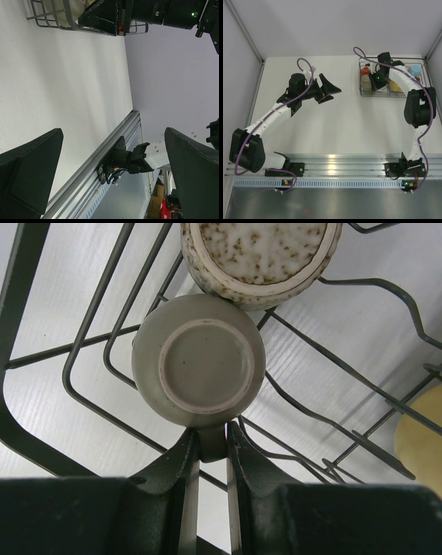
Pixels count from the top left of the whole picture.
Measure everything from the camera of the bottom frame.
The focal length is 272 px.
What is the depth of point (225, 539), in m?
0.288
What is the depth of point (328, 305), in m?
0.180
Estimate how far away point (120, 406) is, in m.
0.229
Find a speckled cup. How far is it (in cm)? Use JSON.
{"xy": [260, 254], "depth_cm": 11.4}
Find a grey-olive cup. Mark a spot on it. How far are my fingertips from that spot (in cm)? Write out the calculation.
Where the fingertips would meet: pixel (213, 428), depth ≈ 14.9 cm
Grey-olive cup: pixel (196, 361), depth ≈ 11.8 cm
Forward = object depth - fingertip depth = 11.8 - 14.9 = -3.1 cm
Right of the fingertips ≈ -0.7 cm
Down from the fingertips ≈ -3.3 cm
Distance = √(forward² + right² + down²) = √((-3.1)² + (-0.7)² + (-3.3)²) = 4.6 cm
